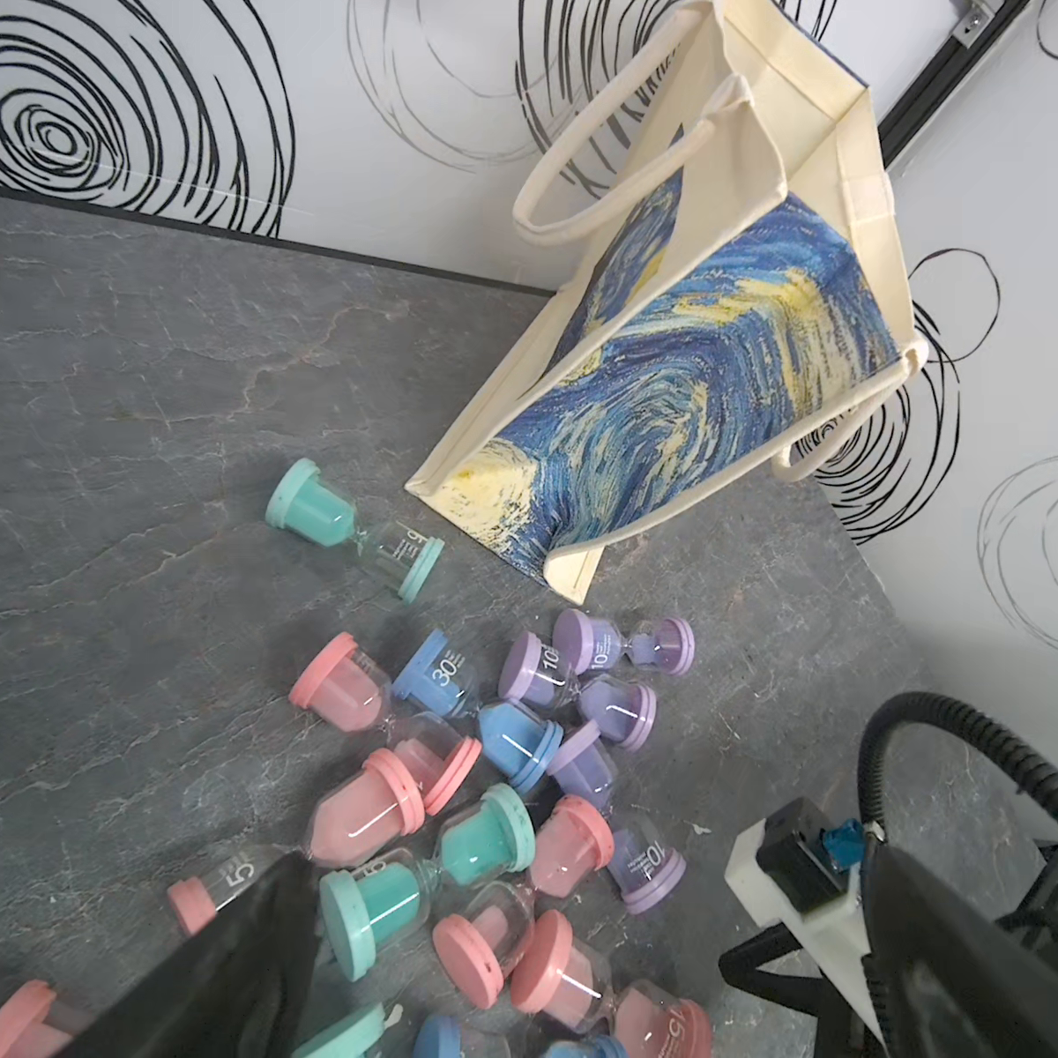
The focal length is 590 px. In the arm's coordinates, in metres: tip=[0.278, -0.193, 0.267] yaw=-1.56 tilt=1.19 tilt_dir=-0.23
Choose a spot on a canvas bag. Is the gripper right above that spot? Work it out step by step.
Canvas bag: at (722, 332)
Going straight down, the gripper lands at: (300, 966)
Error right in the picture ~ 0.118 m
Error up in the picture ~ 0.281 m
Picture right, in the arm's axes = (cos(yaw), sin(yaw)) = (cos(-1.56), sin(-1.56)) = (0.011, -1.000)
Picture up, in the arm's axes = (-sin(yaw), cos(yaw)) = (1.000, 0.011)
Move = error right * picture right + error up * picture up = 0.118 * (0.011, -1.000) + 0.281 * (1.000, 0.011) = (0.282, -0.115) m
Goal = tip + move = (0.278, -0.193) + (0.282, -0.115) = (0.560, -0.308) m
Distance to move = sqrt(0.282**2 + (-0.115)**2) = 0.305 m
Lined up (within 0.02 m)? 0.305 >= 0.02, so no
